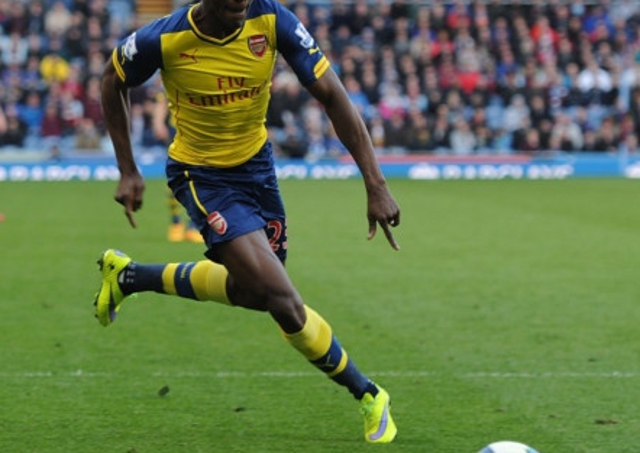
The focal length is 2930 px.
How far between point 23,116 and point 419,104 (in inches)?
320

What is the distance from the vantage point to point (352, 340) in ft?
60.1

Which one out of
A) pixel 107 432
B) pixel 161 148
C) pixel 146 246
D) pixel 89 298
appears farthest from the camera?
pixel 161 148

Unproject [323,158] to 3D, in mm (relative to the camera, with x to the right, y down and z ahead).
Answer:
(70, -1326, 57167)

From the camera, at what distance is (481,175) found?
56.9 m

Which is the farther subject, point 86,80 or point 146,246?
point 86,80

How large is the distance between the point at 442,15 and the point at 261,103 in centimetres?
5164

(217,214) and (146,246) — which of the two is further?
(146,246)

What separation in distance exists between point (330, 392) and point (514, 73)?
47222 millimetres

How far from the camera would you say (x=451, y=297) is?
73.9 feet

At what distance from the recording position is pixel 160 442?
1248 cm

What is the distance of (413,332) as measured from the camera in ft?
62.7

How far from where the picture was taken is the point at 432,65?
202ft

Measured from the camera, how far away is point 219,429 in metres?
13.0

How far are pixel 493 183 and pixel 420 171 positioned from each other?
3.56 meters

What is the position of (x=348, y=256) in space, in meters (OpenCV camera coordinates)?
(0.27, 0.29, 28.34)

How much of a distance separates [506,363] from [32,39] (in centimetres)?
4386

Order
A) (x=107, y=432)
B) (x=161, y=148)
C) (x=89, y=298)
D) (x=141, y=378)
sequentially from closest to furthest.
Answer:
(x=107, y=432) < (x=141, y=378) < (x=89, y=298) < (x=161, y=148)

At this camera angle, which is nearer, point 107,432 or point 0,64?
point 107,432

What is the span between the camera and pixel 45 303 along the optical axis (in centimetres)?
2175

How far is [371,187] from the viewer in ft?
40.0

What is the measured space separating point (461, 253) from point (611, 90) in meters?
33.1

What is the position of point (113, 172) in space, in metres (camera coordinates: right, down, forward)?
(-3.96, -1.03, 56.30)
